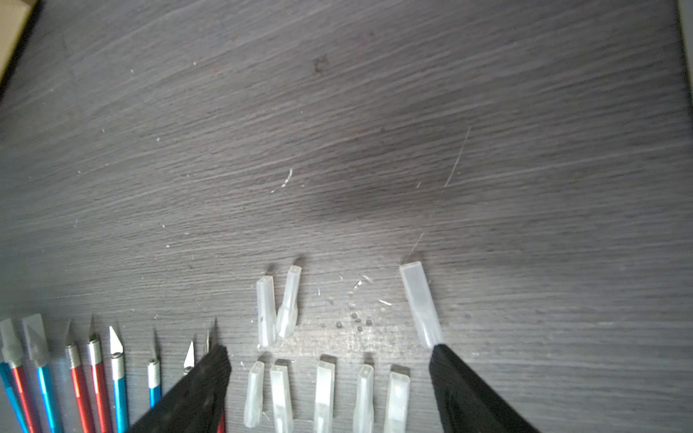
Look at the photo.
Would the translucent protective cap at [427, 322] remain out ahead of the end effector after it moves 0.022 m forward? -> yes
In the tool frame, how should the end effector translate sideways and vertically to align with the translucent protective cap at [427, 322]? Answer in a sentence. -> It's 0.050 m right and 0.021 m down in the gripper's frame.
